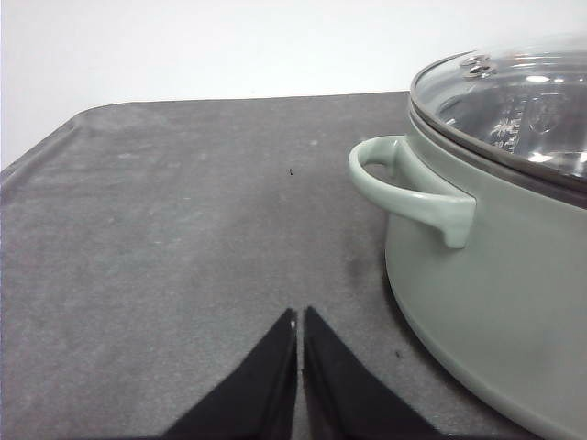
Estimate the distance from the camera to the grey mat near 166,238.
[a] 0.23m
[b] 0.60m
[c] 0.37m
[d] 0.97m
Answer: c
Need the farther of the spot at 171,367 and the spot at 272,48 from the camera.
[a] the spot at 272,48
[b] the spot at 171,367
Answer: a
Where along the depth axis is the spot at 444,332, counting from the camera?
[a] 0.22m
[b] 0.12m
Answer: a
How far does the camera sit from the spot at 235,371?
[a] 0.09m
[b] 0.41m
[c] 0.19m
Answer: a
How distant is the grey mat near 166,238 from the spot at 444,332?
[a] 0.26m
[b] 0.13m
Answer: a
Order the spot at 35,302 and the spot at 349,130 by distance to the camera: which is closest?
[a] the spot at 349,130
[b] the spot at 35,302
Answer: b
How much distance separates the camera from the spot at 482,349?
[a] 0.20m
[b] 0.83m
[c] 0.32m
[d] 0.52m
Answer: a
